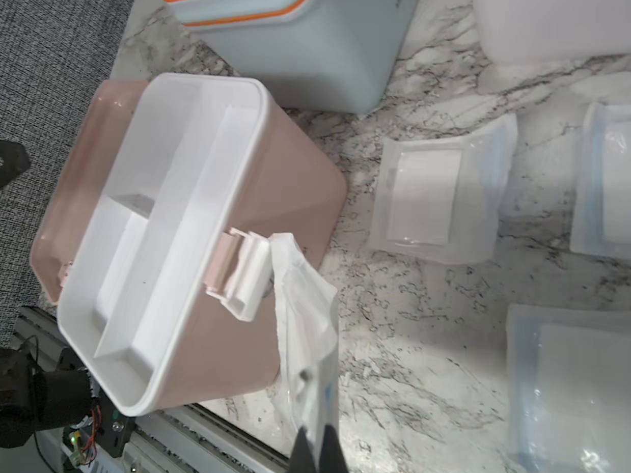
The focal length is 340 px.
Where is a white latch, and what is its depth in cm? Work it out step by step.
Pixel: (240, 287)
Edges: (225, 307), (256, 234)
Apparent size = √((256 − 225)² + (307 − 234)²) = 79 px
True size ≈ 4.6 cm
Depth = focal length × true size / apparent size = 340 × 4.6 / 79 = 19.8 cm
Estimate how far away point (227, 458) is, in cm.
33.2
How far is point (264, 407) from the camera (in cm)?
32.1
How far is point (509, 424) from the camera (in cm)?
22.2
